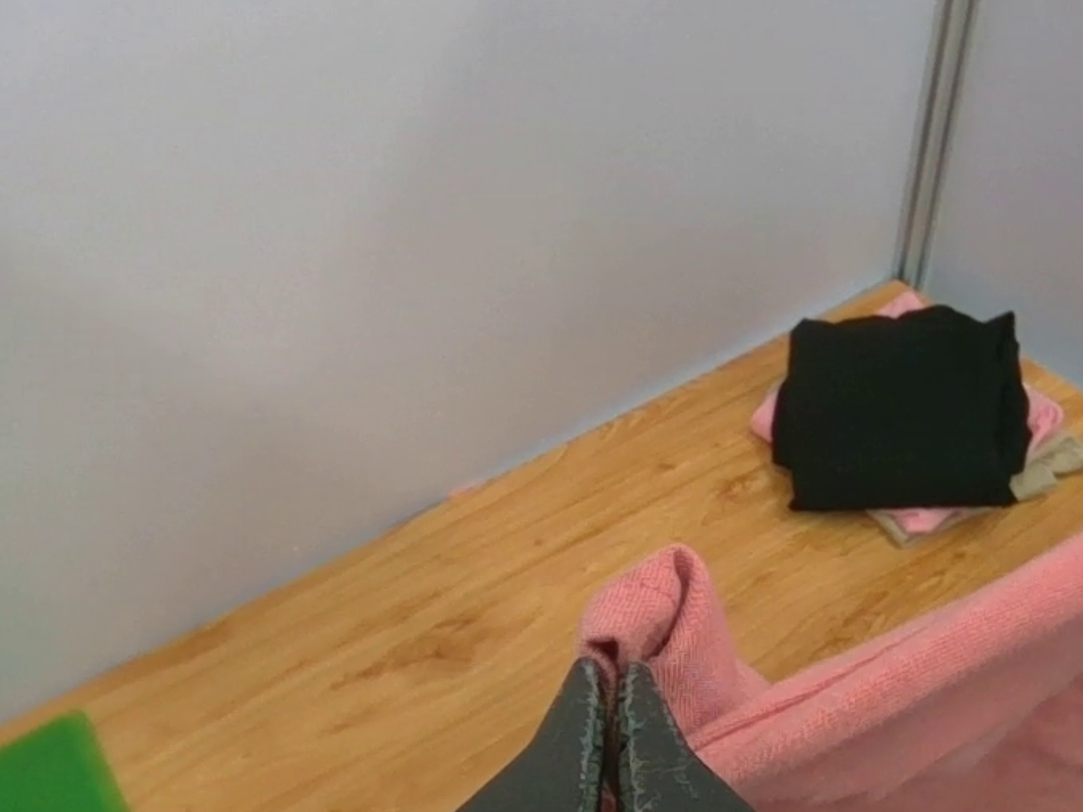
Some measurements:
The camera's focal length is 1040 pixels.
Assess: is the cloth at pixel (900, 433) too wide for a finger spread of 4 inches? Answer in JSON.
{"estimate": true}
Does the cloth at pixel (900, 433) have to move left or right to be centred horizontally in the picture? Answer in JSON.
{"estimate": "left"}
